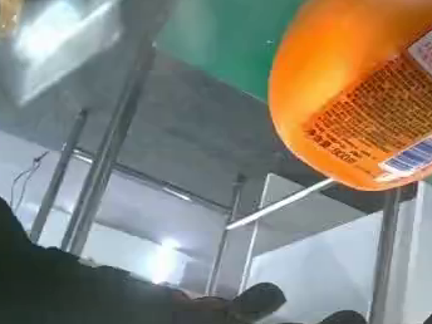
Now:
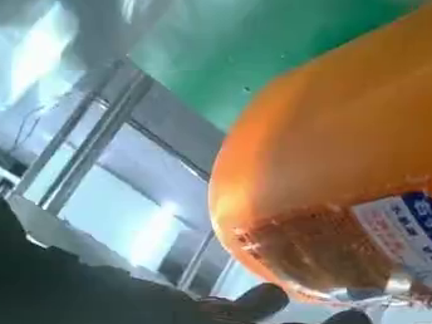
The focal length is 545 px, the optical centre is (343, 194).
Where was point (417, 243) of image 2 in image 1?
out of view
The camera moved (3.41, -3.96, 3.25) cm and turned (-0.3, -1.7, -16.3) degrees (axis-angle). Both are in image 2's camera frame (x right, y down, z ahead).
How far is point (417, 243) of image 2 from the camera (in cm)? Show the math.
In image 1: out of view, so can't triangulate
Estimated depth ≈ 12.8 cm
